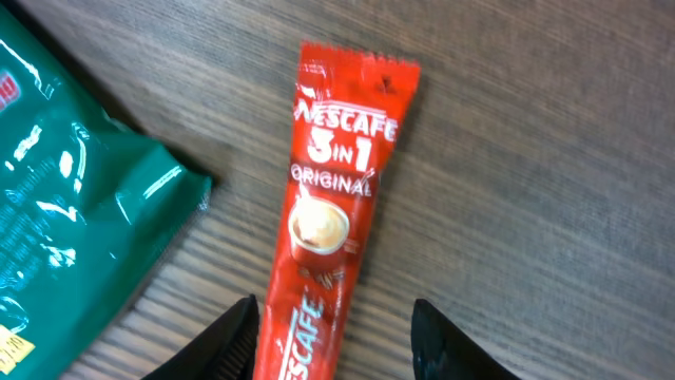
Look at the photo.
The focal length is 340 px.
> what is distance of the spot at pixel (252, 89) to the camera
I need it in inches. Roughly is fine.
4 in
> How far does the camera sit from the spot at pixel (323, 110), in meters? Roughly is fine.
0.09 m
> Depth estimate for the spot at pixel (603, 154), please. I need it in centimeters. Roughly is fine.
10 cm
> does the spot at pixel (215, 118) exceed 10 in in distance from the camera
no
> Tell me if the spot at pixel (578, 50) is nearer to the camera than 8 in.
yes
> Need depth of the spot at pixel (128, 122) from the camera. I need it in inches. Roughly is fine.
4 in
